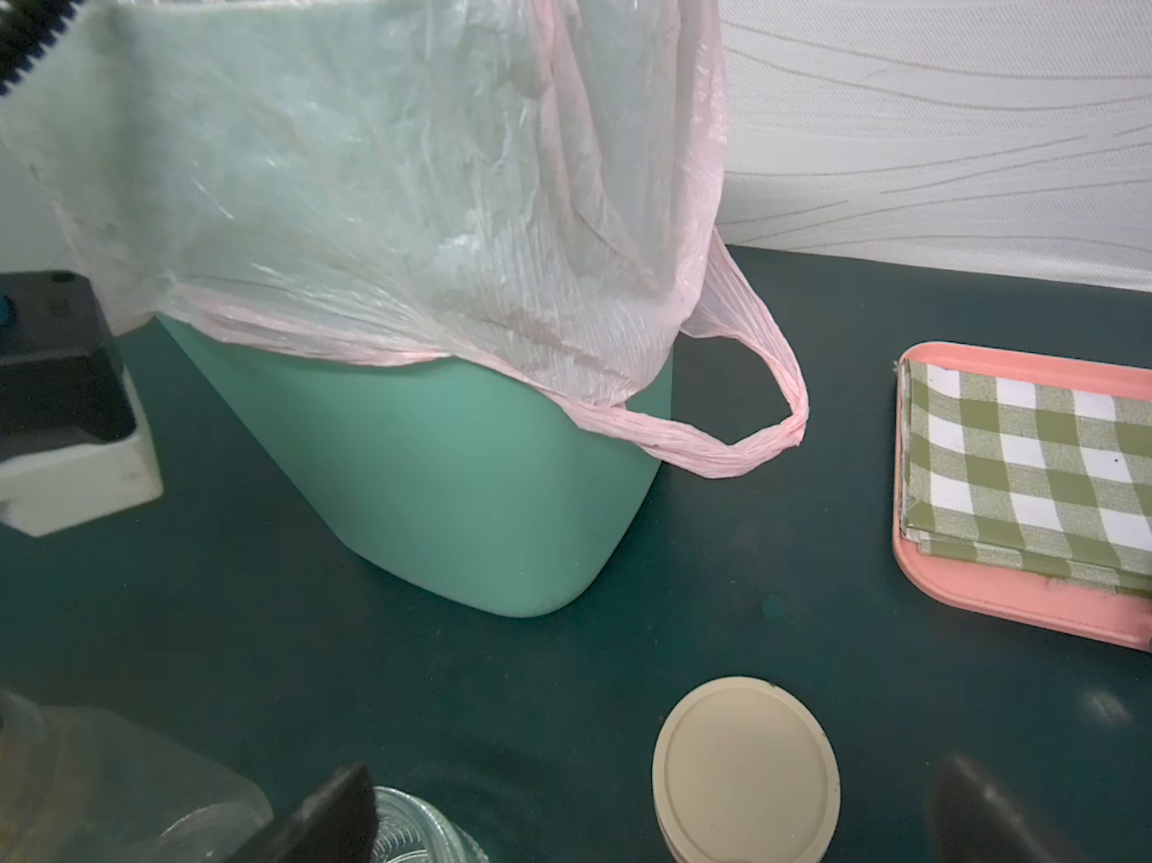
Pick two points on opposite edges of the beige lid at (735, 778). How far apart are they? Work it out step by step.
Physical size ≈ 7.8 cm
Edge pixels: (655, 755), (838, 809)
Apparent size = sqrt((838 - 655)^2 + (809 - 755)^2) = 191 px
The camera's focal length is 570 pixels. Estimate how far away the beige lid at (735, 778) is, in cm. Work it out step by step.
Distance from the camera = focal length * physical size / apparent size = 570 * 7.8 / 191 = 23.3 cm
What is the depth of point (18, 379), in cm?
11.8
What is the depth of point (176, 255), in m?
0.15
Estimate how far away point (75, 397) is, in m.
0.13
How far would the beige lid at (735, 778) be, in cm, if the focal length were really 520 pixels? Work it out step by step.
Distance from the camera = focal length * physical size / apparent size = 520 * 7.8 / 191 = 21.2 cm
